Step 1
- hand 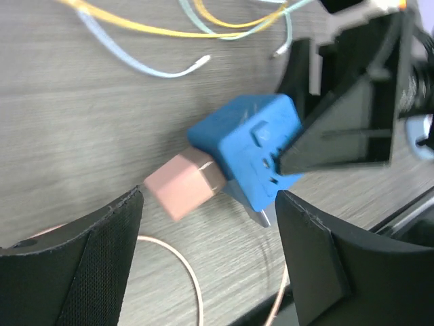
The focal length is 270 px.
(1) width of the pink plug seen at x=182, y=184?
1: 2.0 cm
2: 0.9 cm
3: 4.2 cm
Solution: 3
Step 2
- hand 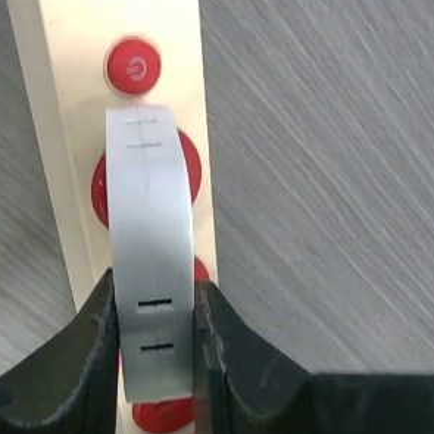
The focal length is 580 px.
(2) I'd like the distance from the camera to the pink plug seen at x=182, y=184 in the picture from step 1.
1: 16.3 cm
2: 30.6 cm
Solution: 1
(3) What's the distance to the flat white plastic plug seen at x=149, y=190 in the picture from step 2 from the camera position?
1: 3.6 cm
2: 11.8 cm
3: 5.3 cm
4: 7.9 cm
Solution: 2
